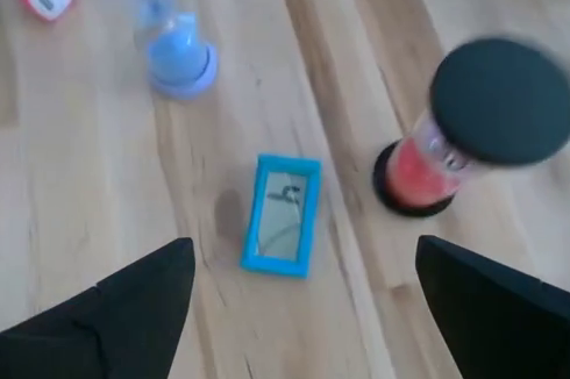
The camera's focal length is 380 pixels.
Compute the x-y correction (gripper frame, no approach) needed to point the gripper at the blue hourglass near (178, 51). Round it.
Left by 7 cm / up by 5 cm.
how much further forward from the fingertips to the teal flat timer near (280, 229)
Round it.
8 cm.
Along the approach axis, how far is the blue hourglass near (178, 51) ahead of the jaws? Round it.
12 cm.
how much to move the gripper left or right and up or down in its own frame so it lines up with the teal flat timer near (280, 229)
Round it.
Left by 1 cm / down by 4 cm.
